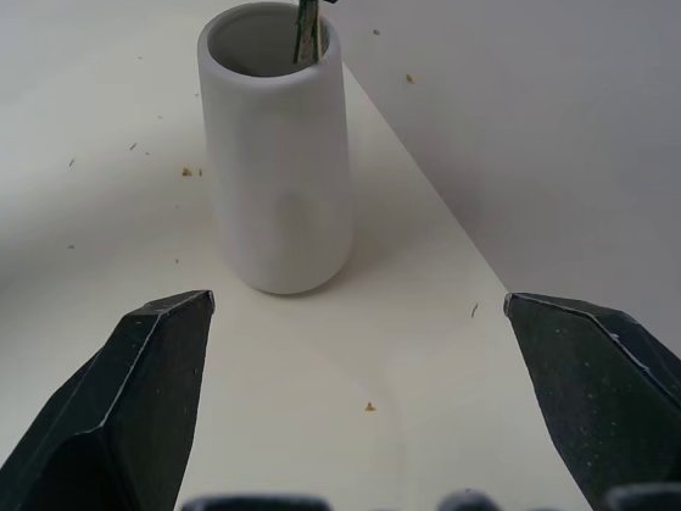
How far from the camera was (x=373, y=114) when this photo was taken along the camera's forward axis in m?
0.39

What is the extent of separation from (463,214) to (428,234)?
0.04m

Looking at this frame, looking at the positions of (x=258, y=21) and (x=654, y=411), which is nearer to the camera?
(x=654, y=411)

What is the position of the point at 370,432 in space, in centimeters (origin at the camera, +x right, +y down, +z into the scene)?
(1.6, 9.6, 26.0)

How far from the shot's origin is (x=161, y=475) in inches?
2.75

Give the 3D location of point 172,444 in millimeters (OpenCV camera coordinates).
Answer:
(-27, 30, 75)

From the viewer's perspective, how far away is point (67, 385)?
0.203 feet

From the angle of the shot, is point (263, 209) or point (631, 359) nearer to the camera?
point (631, 359)

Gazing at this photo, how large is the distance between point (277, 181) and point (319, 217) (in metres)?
0.04

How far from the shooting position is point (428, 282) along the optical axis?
1.030 feet

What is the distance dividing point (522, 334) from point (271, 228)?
0.15 metres

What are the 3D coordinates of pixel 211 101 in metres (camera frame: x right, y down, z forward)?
(-0.053, -0.063, 0.196)

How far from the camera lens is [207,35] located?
0.19 metres

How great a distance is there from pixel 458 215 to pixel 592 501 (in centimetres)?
28.2

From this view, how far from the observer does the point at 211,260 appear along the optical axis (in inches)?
12.18

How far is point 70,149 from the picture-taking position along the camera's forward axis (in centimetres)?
34.7

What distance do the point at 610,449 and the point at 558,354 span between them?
0.059ft

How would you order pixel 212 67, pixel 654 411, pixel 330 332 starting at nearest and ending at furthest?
pixel 654 411, pixel 212 67, pixel 330 332

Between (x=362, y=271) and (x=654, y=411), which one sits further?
(x=362, y=271)

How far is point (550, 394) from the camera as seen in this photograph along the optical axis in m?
0.09

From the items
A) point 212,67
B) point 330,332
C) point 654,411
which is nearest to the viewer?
point 654,411

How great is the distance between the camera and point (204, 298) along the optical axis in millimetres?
99

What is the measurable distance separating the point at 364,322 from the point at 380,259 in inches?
1.81
